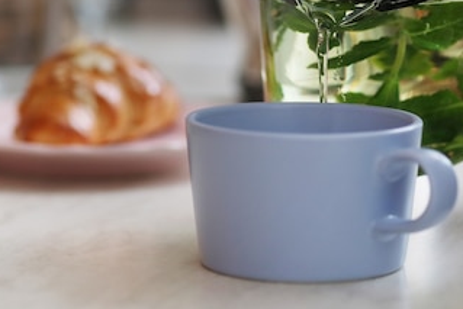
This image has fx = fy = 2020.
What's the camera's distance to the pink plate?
114 centimetres
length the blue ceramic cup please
12 centimetres
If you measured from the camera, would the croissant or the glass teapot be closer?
The glass teapot
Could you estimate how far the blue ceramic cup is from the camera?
91 centimetres
